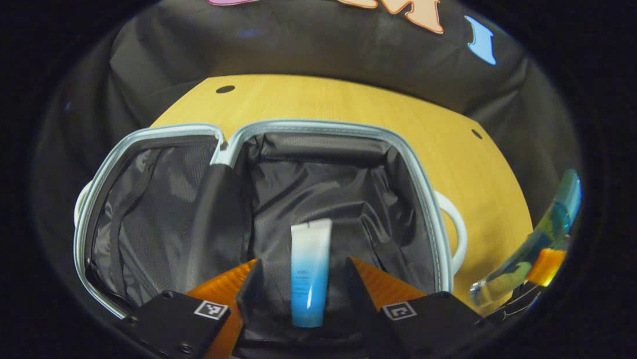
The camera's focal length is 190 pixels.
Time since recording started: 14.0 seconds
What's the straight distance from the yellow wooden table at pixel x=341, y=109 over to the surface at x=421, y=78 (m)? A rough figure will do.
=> 0.36 metres
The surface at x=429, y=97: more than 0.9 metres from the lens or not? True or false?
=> False
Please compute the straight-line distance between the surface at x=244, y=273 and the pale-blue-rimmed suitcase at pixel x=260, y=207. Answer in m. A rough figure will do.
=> 0.11 metres
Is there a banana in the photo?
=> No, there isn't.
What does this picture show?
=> A gripper reaches toward a blue and white tube in an open case with a black lining, which sits on a wooden table.
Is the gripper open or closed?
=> It's open.
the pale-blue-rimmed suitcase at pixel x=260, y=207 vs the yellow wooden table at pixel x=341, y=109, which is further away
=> The yellow wooden table
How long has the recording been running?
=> It has been running for 14.0 seconds.
